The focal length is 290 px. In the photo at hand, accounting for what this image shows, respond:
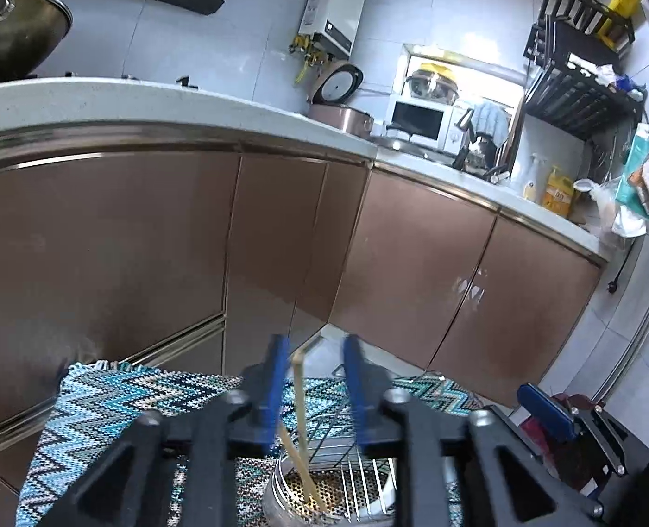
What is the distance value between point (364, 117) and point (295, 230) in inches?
34.06

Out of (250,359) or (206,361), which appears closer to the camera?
(206,361)

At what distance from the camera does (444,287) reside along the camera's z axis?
90.7cm

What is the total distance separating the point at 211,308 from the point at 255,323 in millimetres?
180

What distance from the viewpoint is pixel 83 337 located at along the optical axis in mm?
262

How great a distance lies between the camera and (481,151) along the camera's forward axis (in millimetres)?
1099

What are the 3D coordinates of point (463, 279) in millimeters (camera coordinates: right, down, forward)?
(463, 53, 865)

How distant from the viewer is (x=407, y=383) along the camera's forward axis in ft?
1.30

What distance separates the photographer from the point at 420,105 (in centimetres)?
123.3

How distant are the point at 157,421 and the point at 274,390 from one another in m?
0.04

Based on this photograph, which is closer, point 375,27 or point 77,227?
point 77,227

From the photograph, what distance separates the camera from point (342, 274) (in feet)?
3.54

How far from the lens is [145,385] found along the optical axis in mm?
275

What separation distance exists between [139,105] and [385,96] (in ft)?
4.67

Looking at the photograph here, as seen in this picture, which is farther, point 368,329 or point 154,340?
point 368,329

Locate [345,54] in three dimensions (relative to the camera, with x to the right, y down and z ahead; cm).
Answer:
(11.8, -109.6, 119.6)

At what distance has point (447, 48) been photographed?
1110 millimetres

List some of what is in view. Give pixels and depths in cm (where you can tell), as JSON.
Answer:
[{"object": "white counter", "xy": [88, 100]}, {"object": "microwave", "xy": [417, 122], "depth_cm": 125.9}]
